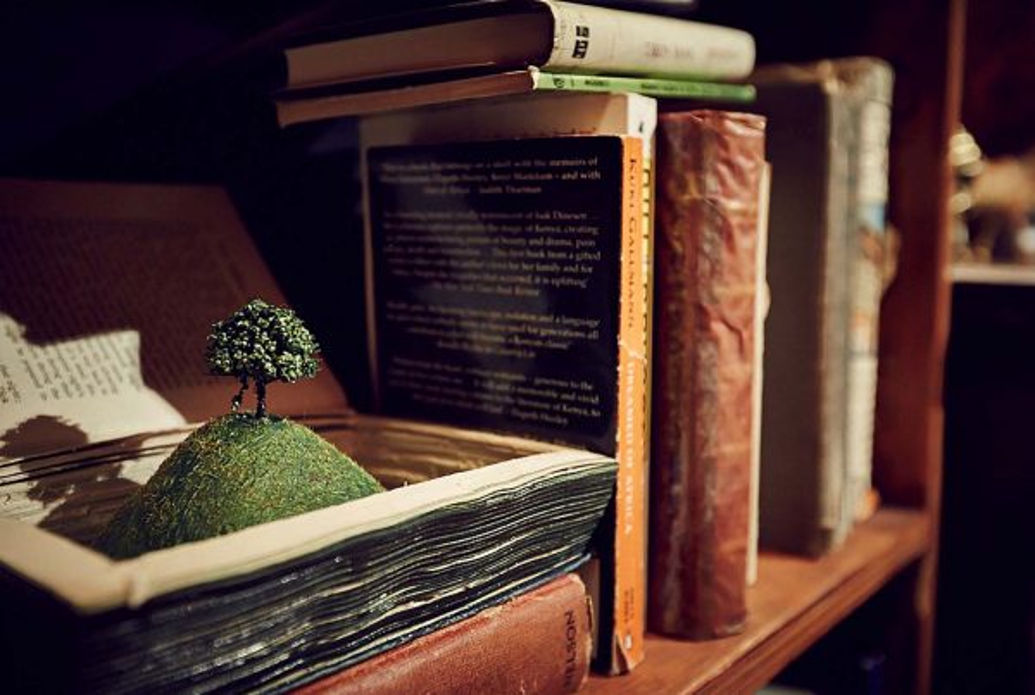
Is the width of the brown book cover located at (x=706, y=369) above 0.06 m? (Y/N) N
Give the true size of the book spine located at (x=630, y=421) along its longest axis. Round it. approx. 0.20 m
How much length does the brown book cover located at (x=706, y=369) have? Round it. approx. 0.21 m
